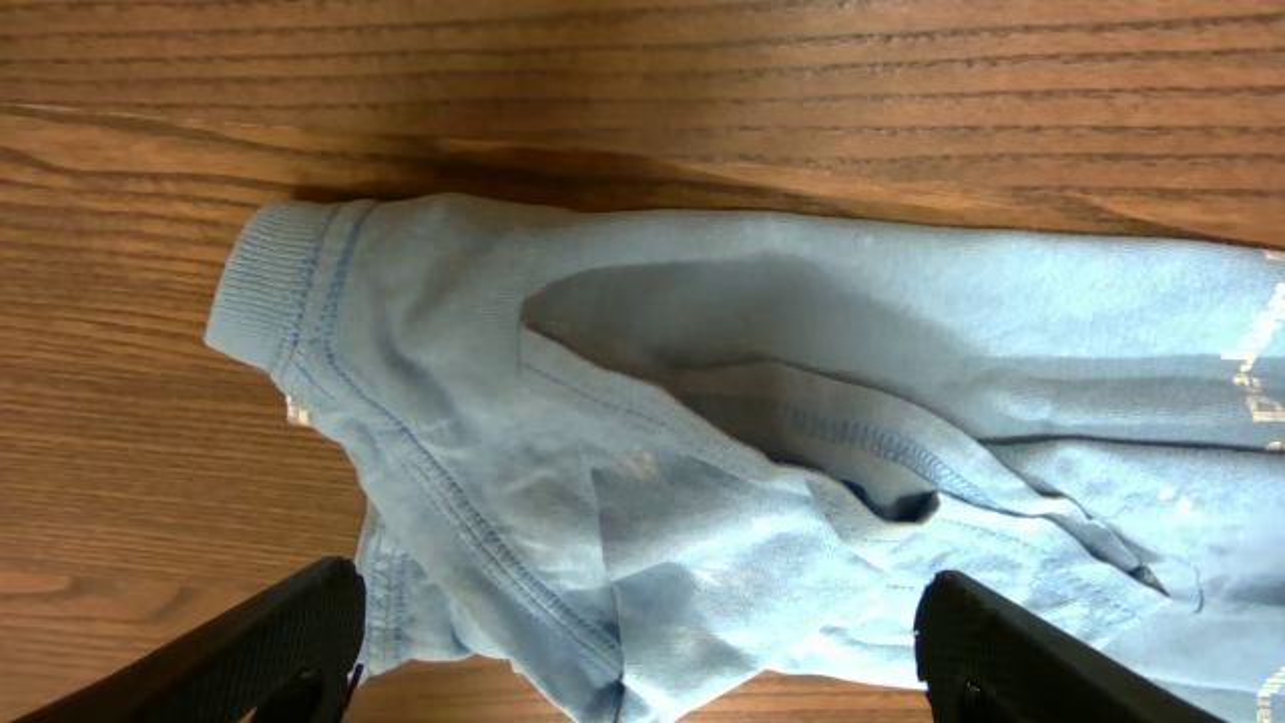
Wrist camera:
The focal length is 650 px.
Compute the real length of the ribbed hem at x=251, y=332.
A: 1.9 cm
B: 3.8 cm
B: 3.8 cm
